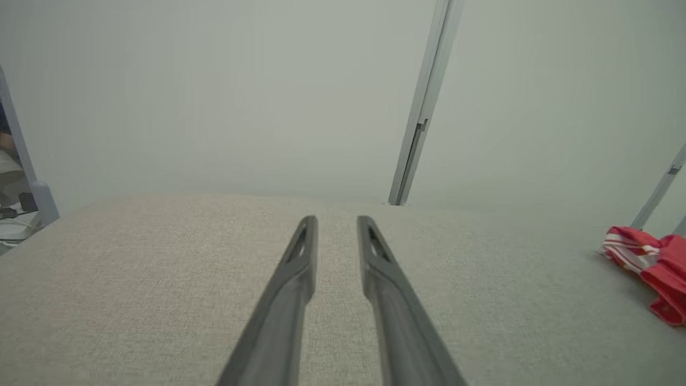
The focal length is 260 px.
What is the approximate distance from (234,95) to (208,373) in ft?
2.018

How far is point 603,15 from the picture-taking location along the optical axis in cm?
66.5

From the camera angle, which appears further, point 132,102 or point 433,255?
point 132,102

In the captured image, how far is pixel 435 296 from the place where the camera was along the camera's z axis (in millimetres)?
280

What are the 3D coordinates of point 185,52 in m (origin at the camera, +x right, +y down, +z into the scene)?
(-0.359, -0.343, 0.574)

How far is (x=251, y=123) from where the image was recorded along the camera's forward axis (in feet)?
2.181

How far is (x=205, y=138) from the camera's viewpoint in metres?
0.660

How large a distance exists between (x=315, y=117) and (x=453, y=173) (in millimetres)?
461

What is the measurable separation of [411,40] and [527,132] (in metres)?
0.460

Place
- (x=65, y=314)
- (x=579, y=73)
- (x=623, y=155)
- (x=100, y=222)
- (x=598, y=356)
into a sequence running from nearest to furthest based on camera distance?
1. (x=65, y=314)
2. (x=598, y=356)
3. (x=100, y=222)
4. (x=579, y=73)
5. (x=623, y=155)

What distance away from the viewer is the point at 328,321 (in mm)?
235

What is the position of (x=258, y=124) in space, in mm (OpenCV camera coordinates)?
(-222, -205, 669)

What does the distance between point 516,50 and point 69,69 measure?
1094 millimetres

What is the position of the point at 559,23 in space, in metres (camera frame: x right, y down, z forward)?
(0.570, -0.482, 0.664)

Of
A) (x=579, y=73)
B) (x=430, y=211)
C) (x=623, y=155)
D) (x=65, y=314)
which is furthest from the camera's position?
(x=623, y=155)

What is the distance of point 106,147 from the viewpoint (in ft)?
2.088

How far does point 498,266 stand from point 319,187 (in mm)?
522

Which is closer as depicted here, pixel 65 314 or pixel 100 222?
pixel 65 314

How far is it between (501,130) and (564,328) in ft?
2.189

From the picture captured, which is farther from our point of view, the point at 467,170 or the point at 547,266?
the point at 467,170

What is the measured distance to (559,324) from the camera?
0.269 metres

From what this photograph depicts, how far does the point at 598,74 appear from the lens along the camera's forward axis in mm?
734

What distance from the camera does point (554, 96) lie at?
0.750 meters
